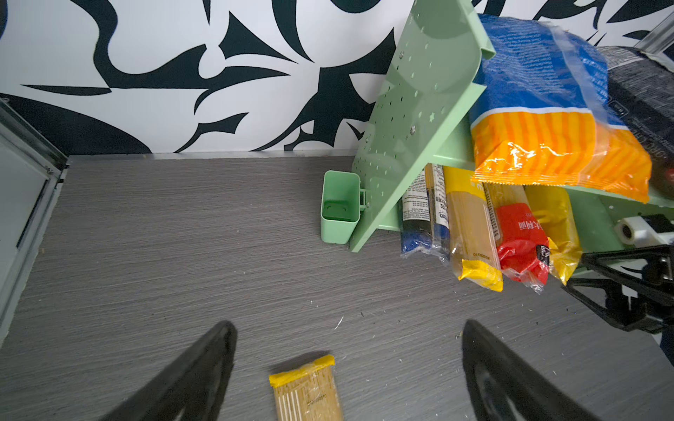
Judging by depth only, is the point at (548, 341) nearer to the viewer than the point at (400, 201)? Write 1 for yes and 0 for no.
0
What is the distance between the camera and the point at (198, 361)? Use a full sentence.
Measured from the camera, the point at (198, 361) is 8.0 cm away.
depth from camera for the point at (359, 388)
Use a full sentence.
In camera coordinates, the point at (359, 388) has a depth of 35.5 cm.
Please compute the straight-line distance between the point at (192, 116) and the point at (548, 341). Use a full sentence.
The distance of the point at (192, 116) from the point at (548, 341) is about 79.6 cm.
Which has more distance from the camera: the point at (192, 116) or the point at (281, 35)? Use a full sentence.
As for the point at (281, 35) and the point at (192, 116), the farther away is the point at (192, 116).
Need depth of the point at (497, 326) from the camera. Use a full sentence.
Seen from the camera, the point at (497, 326) lies at a depth of 44.6 cm.
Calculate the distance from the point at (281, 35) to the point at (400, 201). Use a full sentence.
A string stretched from the point at (281, 35) to the point at (400, 201) would measure 31.0 cm.
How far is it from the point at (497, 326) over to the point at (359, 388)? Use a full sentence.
distance from the point at (497, 326) to the point at (359, 388) is roughly 28.5 cm
